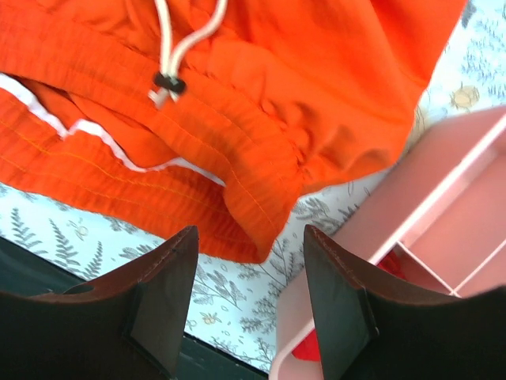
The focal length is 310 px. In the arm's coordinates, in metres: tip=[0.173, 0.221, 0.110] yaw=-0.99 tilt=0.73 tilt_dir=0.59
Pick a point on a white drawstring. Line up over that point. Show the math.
White drawstring: pixel (171, 59)
Where the gripper would land: (250, 231)
Offset right in the image ≈ -0.048 m
Offset up in the image ≈ 0.093 m
Image right, in the arm's axes = (cos(yaw), sin(yaw)) = (cos(-0.99), sin(-0.99)) = (0.549, -0.836)
Image up, in the arm's axes = (-sin(yaw), cos(yaw)) = (0.836, 0.549)
Move = offset right × image right + offset up × image up = -0.048 × (0.549, -0.836) + 0.093 × (0.836, 0.549) = (0.051, 0.091) m
New position = tip + move = (0.173, 0.221) + (0.051, 0.091) = (0.224, 0.312) m
Length of the move = √(0.051² + 0.091²) = 0.104 m
Lined up already (within 0.02 m)? 0.104 ≥ 0.02, so no
